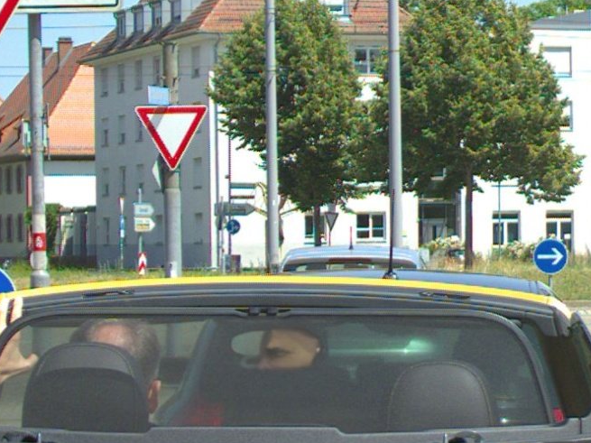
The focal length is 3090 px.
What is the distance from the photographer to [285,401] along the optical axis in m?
5.73

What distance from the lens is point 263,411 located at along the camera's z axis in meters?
5.74

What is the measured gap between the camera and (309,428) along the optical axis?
5726 mm

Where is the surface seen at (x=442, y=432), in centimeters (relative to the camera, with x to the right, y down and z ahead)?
(27, 39, 571)

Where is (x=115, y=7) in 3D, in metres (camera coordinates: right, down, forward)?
(-1.49, -1.76, 25.66)

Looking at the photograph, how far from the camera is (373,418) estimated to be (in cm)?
570

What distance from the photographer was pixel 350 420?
5723mm

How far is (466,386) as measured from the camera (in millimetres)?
5699

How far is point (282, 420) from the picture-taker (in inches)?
226

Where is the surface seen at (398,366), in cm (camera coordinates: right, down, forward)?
(19, 27, 574)

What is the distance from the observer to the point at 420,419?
5.71 meters

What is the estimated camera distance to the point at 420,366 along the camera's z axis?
5.73 metres
